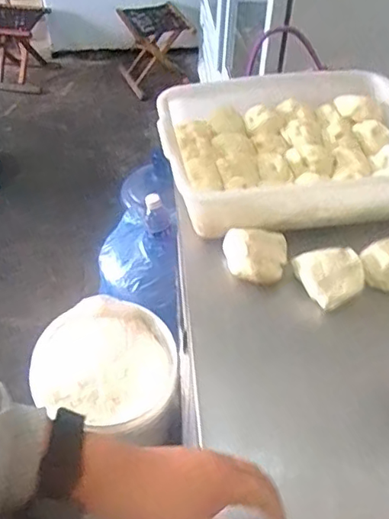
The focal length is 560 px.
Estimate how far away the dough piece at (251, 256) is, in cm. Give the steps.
Endpoints: (222, 250), (287, 250)
True span ≈ 7.9 cm
Span in the image = 287 - 222 = 65 px
Depth = focal length × true span / span in the image = 560 × 7.9 / 65 = 68.1 cm
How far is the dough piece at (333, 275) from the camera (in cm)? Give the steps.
Endpoints: (304, 252), (338, 306)
True span ≈ 7.5 cm
Span in the image = √((338 - 304)² + (306 - 252)²) = 64 px
Depth = focal length × true span / span in the image = 560 × 7.5 / 64 = 65.6 cm
